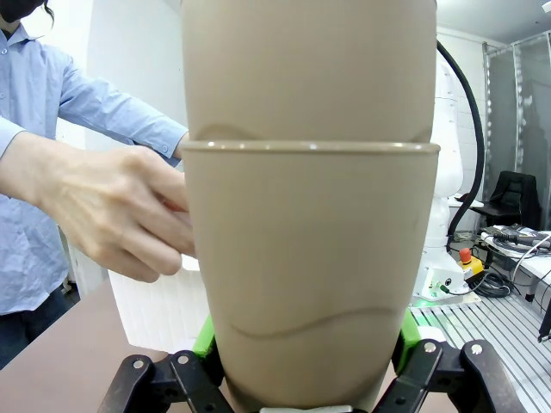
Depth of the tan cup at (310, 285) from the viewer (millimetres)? 73
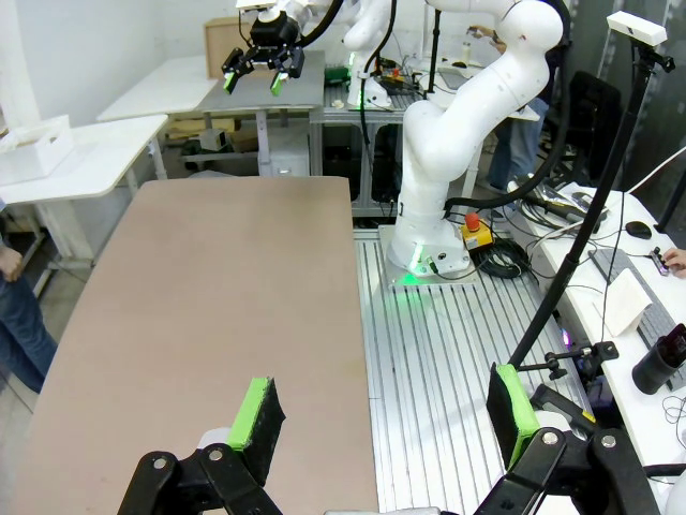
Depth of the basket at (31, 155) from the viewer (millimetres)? 1035
